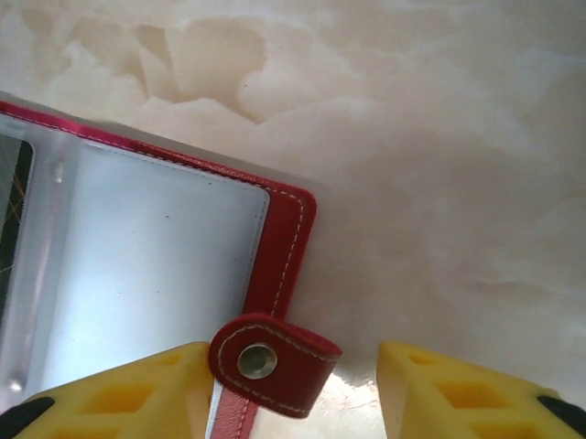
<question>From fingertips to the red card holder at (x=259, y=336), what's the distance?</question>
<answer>15 mm</answer>
